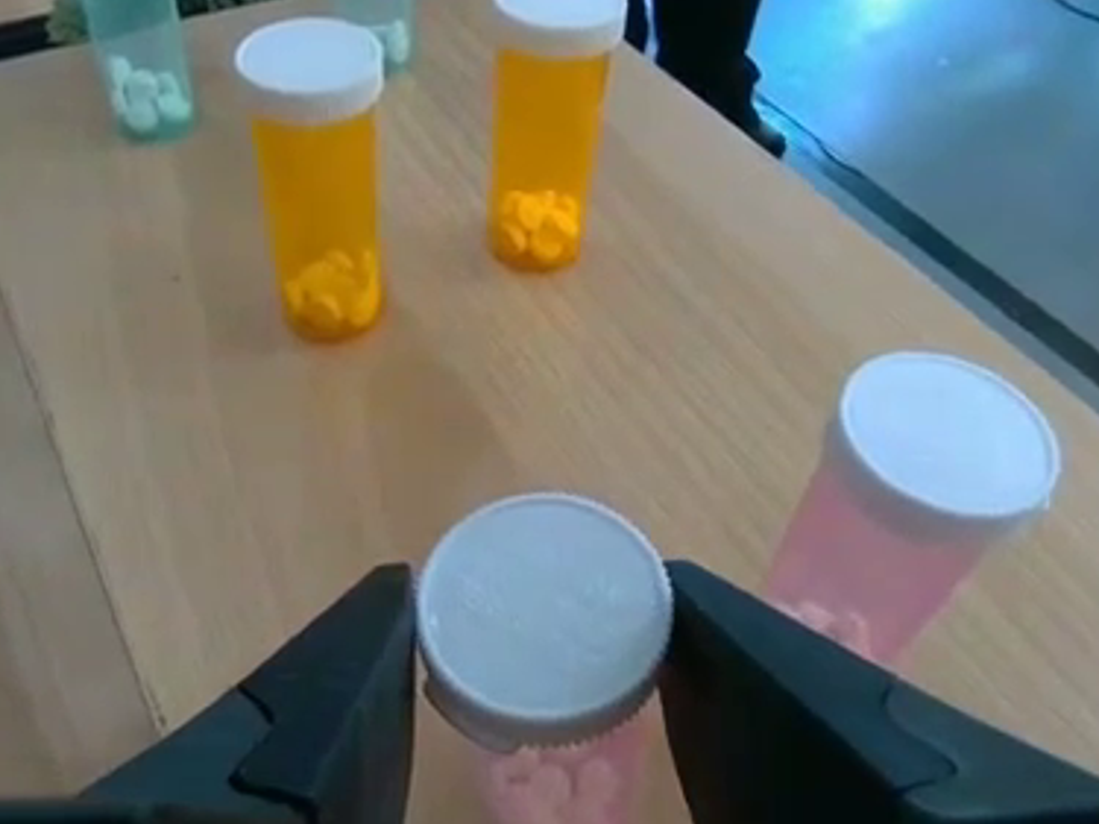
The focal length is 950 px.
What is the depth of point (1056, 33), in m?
2.393
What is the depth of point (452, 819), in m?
0.144
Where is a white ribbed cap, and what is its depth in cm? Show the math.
Location: (561, 1)
Edge pixels: (496, 11), (625, 11)
Size in the image = 625 - 496 = 129 px
Physical size ≈ 2.5 cm
Depth = focal length × physical size / size in the image = 950 × 2.5 / 129 = 18.4 cm
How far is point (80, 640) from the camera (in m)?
0.322
